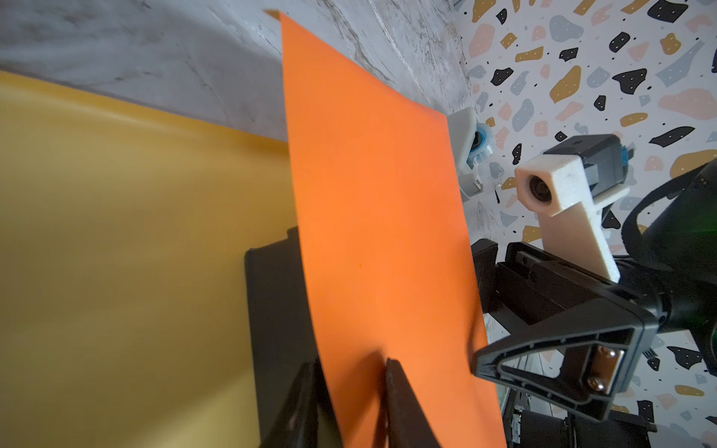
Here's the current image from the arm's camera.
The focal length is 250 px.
Input: Does the end effector need a leftward or rightward shift to align with the paper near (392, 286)?
Output: right
Input: Vertical misalignment, gripper frame, to the paper: how much and which way? I need it in inches. Roughly is fine.
Output: Just 1 inch up.
